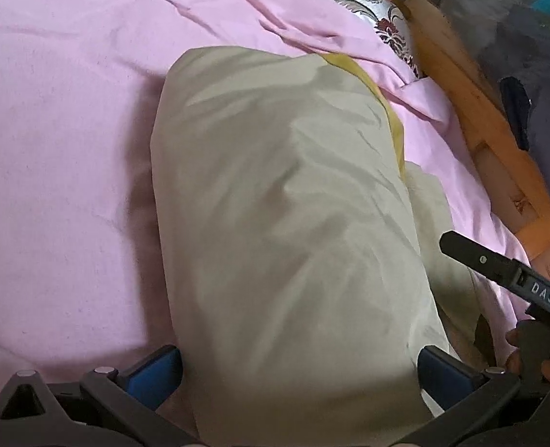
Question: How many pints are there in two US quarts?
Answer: Four pints

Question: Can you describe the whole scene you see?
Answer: A piece of olive-beige fabric with a mustard-yellow edge lies on a pink cloth, close to your gripper's jaws. Another dark gripper with light lettering reaches in from the right. Some orange-brown wood and a bit of patterned cloth show in the upper right.

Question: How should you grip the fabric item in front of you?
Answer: Gently pinch an edge

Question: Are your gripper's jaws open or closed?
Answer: Open

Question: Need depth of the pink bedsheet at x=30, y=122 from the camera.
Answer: 153 millimetres.

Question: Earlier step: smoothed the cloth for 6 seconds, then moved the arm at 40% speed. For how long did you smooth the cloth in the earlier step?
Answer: You smoothed the cloth for 6 seconds.

